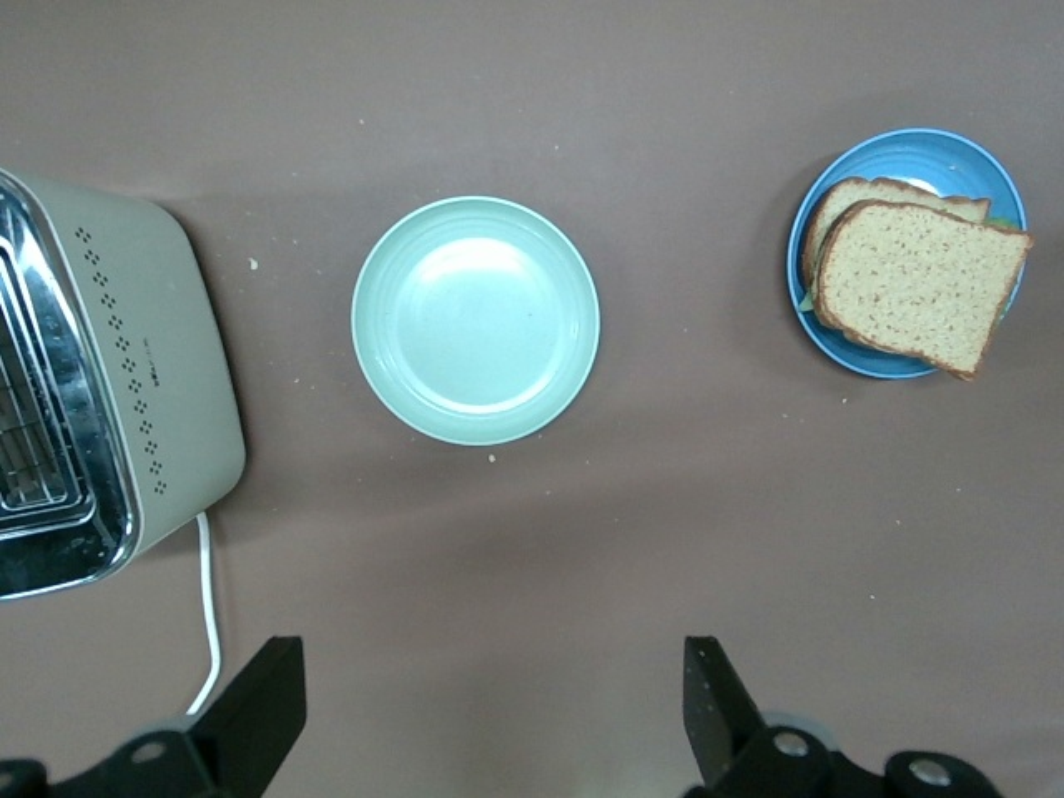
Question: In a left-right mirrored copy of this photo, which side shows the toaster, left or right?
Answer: right

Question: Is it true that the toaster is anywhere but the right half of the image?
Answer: yes

